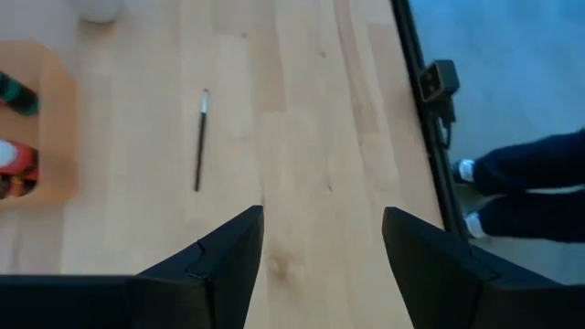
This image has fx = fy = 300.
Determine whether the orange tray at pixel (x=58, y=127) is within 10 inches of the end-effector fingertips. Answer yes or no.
no
